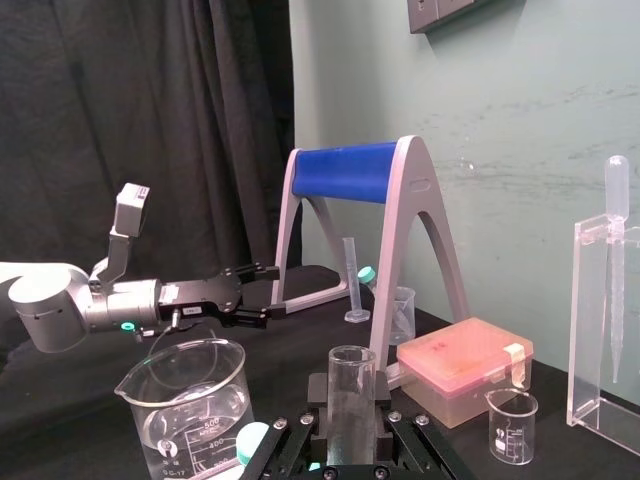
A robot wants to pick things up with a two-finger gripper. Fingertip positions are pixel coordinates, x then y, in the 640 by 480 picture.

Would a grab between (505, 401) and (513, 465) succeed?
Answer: Yes

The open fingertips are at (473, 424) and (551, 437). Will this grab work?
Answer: Yes

